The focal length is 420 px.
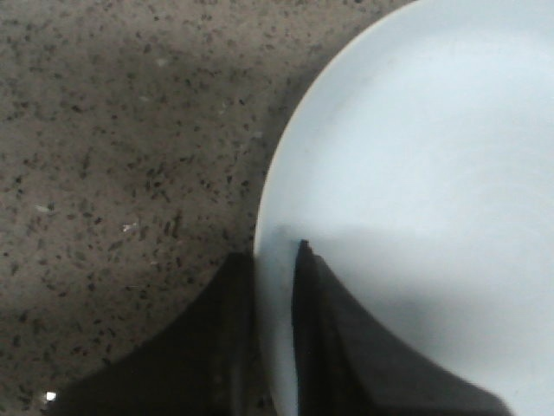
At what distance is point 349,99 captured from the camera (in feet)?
0.48

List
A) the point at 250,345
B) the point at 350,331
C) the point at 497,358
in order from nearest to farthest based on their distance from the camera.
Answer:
1. the point at 350,331
2. the point at 250,345
3. the point at 497,358

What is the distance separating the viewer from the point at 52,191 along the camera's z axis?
12.5cm

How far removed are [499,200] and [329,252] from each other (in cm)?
6.5

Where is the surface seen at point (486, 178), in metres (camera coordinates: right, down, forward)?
(0.075, -0.003, 0.153)

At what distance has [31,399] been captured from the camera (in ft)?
0.38

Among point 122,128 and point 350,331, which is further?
point 122,128

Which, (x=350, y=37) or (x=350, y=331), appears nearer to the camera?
(x=350, y=331)

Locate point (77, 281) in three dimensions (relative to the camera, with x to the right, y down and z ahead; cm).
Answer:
(-5.7, 2.6, 12.3)

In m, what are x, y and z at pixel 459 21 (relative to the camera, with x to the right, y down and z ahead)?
(0.064, -0.059, 0.151)

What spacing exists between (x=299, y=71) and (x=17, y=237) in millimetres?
100

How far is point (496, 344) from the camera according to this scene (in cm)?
14.3

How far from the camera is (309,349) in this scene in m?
0.10

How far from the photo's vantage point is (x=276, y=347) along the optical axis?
12.8 cm

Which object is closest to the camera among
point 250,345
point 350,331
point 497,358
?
point 350,331

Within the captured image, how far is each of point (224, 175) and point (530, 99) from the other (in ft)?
0.39

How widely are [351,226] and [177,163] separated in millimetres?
60

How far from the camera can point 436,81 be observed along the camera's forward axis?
15.4cm

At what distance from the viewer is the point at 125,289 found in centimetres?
12.5

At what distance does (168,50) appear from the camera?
13.8cm

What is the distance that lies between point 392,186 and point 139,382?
10.8 cm

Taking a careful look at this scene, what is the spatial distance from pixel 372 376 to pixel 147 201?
0.09 meters
